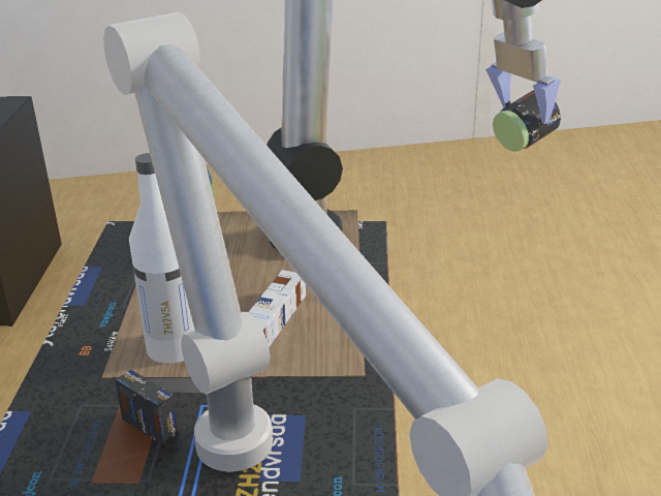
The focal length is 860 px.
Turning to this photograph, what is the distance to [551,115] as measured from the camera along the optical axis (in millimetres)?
1522

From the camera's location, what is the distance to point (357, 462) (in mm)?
1042

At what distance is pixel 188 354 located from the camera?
98.6 cm

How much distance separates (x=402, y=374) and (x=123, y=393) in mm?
514

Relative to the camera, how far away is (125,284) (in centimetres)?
139.4

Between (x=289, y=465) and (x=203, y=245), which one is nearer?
(x=203, y=245)

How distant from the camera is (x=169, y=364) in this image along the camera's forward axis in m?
1.210

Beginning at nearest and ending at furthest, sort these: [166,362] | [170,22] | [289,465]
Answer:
[170,22], [289,465], [166,362]

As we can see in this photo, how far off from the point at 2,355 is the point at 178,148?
2.126m

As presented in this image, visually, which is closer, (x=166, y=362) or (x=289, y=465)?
(x=289, y=465)

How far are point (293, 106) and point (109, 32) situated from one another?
1.639ft

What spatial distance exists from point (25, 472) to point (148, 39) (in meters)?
0.544

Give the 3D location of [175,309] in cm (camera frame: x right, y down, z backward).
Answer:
(-21.3, 8.4, -117.0)

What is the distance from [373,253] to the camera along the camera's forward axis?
1464mm

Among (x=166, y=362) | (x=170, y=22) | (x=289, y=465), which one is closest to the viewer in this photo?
(x=170, y=22)

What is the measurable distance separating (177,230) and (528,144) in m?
0.827

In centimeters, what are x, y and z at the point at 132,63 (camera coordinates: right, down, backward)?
(-20.0, -18.6, -86.2)

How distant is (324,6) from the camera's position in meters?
1.280

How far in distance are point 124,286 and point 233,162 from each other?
2.147 ft

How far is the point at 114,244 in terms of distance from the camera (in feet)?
4.945

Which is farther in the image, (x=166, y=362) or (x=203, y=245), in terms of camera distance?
(x=166, y=362)

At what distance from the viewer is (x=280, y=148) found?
1407mm

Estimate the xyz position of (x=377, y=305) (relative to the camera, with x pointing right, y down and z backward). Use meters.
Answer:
(0.039, 0.047, -0.710)
